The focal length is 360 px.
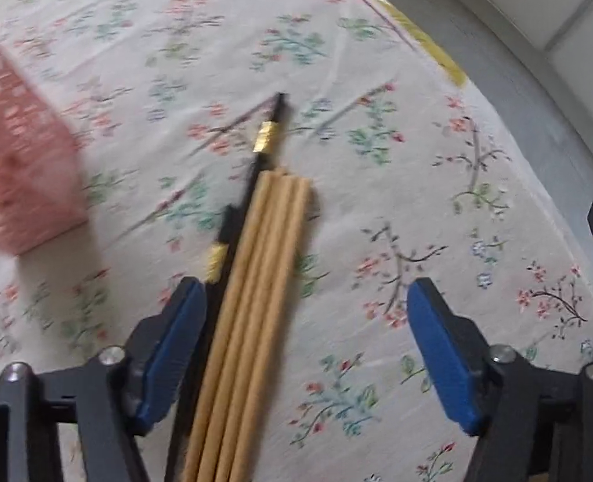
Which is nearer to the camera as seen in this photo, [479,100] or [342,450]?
[342,450]

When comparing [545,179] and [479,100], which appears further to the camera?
[545,179]

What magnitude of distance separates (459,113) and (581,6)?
46.4 centimetres

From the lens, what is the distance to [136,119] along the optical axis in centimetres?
19.2

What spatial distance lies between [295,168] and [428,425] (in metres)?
0.16

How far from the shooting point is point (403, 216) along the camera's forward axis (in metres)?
0.19

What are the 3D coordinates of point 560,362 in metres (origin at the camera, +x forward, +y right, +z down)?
(0.173, 0.166, 0.084)

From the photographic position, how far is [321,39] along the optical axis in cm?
20.3

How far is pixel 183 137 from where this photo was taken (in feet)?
0.63

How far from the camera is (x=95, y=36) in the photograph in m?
0.20

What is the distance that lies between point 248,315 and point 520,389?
13.1 cm

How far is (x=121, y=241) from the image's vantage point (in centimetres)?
18.0

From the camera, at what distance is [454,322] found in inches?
3.70

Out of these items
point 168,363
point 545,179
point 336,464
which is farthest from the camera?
point 545,179

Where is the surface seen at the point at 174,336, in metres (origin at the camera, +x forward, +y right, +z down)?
(0.094, -0.034, 0.028)

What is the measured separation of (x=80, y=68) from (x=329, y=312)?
0.23 metres

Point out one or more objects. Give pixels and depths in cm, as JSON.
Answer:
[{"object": "flowered tablecloth", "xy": [181, 2], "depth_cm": 20.8}]

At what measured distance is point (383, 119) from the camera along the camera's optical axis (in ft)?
0.64
